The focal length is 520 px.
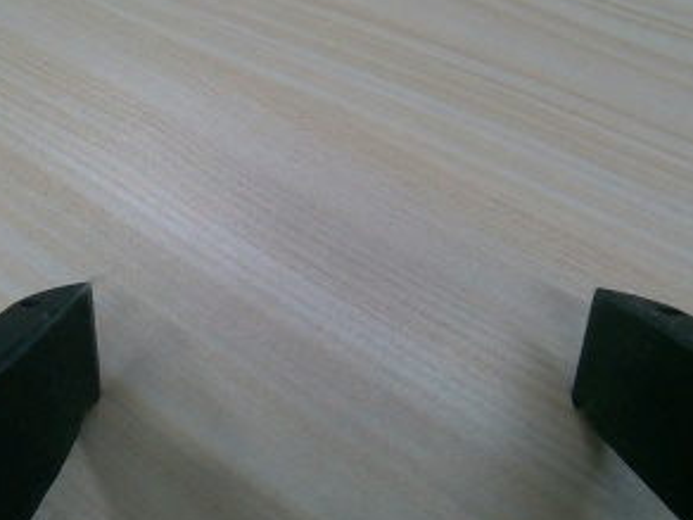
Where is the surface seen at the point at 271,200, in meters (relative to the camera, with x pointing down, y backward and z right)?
(-0.014, -0.118, -0.018)

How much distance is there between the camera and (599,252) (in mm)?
121

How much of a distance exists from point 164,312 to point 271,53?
0.260ft

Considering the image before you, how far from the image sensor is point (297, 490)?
91 millimetres

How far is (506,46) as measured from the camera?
0.15 metres

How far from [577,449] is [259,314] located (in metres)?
0.07

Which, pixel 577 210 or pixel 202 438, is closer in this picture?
pixel 202 438

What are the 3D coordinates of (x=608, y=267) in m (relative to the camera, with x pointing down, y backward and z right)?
(0.002, -0.119, 0.056)

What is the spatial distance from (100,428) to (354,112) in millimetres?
94

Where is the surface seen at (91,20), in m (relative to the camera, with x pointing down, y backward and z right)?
(-0.069, -0.141, -0.073)

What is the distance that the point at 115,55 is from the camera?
0.443ft

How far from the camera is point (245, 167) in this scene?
122mm

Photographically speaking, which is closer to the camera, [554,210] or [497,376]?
[497,376]

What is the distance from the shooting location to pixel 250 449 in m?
0.09

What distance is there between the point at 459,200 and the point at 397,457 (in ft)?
0.20

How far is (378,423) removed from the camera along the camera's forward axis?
3.85 inches

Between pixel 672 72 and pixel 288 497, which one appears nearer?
pixel 288 497

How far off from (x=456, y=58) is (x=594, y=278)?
7.0 cm

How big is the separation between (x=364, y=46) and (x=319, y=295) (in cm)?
7.7

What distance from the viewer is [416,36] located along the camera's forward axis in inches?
5.86

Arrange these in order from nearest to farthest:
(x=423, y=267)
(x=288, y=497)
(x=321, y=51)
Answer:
(x=288, y=497) → (x=423, y=267) → (x=321, y=51)

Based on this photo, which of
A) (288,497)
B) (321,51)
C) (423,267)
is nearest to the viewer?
(288,497)

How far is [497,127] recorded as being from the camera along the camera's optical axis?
5.33 inches
